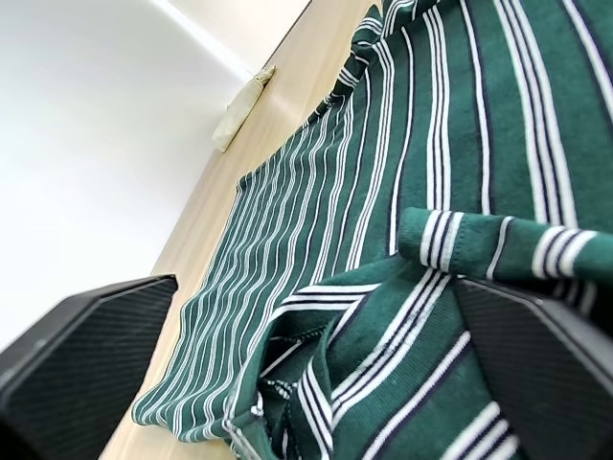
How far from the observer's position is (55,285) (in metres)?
0.569

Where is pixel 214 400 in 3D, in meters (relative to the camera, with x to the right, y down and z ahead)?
(-0.063, 0.098, 0.188)

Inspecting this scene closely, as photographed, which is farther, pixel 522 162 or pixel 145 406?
pixel 145 406

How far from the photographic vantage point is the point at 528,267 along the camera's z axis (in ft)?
0.214

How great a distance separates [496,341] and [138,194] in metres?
0.791

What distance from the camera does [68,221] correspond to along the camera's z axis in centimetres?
59.9

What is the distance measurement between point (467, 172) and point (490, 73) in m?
0.048

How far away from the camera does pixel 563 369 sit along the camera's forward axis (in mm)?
50

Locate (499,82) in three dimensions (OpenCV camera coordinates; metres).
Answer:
(0.076, -0.067, 0.117)

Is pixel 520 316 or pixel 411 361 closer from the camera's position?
pixel 520 316

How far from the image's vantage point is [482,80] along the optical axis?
12.5 cm

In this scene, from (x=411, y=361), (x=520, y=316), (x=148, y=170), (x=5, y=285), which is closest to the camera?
(x=520, y=316)

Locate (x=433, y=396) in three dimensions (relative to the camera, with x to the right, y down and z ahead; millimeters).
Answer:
(37, 44, 87)

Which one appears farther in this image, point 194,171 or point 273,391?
point 194,171

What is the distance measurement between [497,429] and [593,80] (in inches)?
4.29

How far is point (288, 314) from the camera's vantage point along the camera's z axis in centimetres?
11.5

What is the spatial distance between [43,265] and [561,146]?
2.505 ft

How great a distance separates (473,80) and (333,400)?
143 millimetres

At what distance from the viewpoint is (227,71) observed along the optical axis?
0.862m

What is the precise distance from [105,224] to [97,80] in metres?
0.338

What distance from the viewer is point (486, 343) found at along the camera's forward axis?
69 millimetres

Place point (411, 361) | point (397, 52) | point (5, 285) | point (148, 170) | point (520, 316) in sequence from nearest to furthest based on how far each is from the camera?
point (520, 316)
point (411, 361)
point (397, 52)
point (5, 285)
point (148, 170)

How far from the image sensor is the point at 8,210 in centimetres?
54.0
